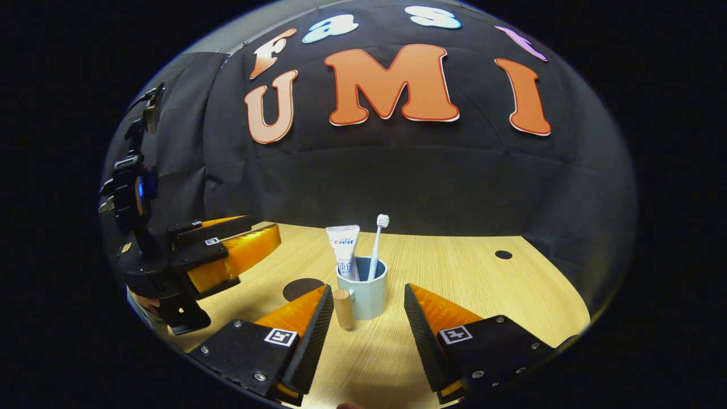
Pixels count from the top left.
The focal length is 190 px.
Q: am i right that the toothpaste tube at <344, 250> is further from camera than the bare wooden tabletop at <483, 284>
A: no
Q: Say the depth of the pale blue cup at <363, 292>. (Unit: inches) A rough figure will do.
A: Approximately 8 inches.
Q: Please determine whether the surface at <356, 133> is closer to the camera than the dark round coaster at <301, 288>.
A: no
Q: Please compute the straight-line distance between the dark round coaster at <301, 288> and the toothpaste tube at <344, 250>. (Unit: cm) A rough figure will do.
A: It comes to 17 centimeters.
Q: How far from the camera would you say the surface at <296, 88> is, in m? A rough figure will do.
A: Roughly 0.44 meters from the viewpoint.
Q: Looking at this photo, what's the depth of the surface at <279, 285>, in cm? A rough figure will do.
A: Roughly 32 centimeters from the viewpoint.
